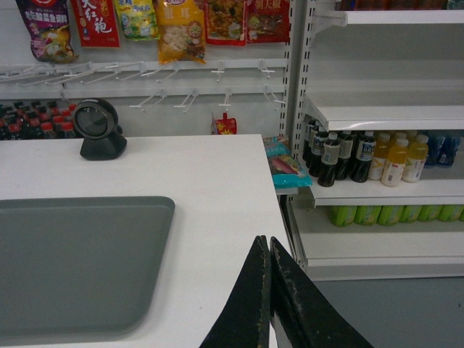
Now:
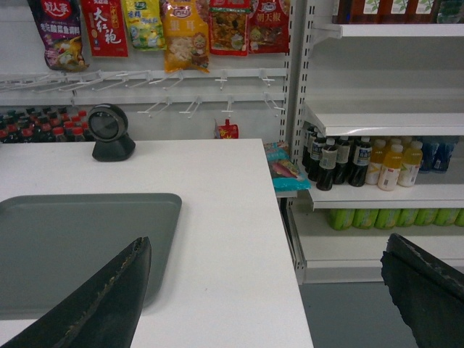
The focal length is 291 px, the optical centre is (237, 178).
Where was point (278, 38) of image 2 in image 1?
[278, 27]
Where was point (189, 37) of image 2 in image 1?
[184, 26]
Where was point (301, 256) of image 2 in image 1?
[302, 254]
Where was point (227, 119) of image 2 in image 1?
[224, 112]
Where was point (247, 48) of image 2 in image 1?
[245, 38]
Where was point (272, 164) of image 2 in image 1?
[272, 160]
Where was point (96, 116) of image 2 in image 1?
[83, 111]
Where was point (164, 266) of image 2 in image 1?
[155, 281]
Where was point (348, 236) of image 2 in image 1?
[350, 233]
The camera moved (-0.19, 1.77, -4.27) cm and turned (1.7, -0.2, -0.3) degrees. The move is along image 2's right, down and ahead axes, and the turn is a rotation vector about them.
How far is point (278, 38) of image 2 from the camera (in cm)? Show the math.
Same point in image 1: (278, 27)
Lens distortion: small
With the camera's turn undone = (278, 27) rotated by (-1.7, 0.2, 0.3) degrees = (279, 38)
Shift in x = 279 − 278 = 1 px, too small to triangulate
Estimated depth ≈ 105.2 cm
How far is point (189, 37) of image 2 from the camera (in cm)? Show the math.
Same point in image 1: (184, 26)
Lens distortion: small
With the camera's turn undone = (184, 26) rotated by (-1.7, 0.2, 0.3) degrees = (187, 37)
Shift in x = 187 − 189 = -2 px, too small to triangulate
Estimated depth ≈ 103.4 cm
